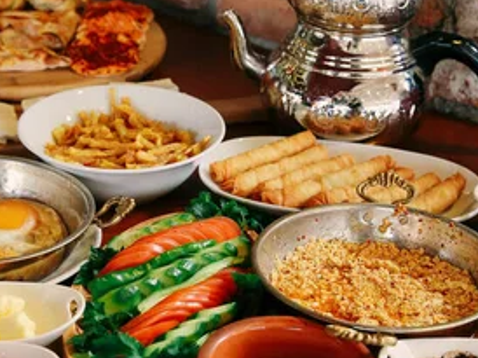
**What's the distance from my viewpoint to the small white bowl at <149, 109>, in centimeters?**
177.4cm

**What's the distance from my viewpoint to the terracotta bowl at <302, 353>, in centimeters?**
139.0cm

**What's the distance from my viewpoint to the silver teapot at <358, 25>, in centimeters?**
167.1cm

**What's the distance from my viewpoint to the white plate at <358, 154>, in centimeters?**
169.3cm

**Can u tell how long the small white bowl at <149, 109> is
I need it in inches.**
8.2in

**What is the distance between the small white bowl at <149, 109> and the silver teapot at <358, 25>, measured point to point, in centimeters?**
24.5cm

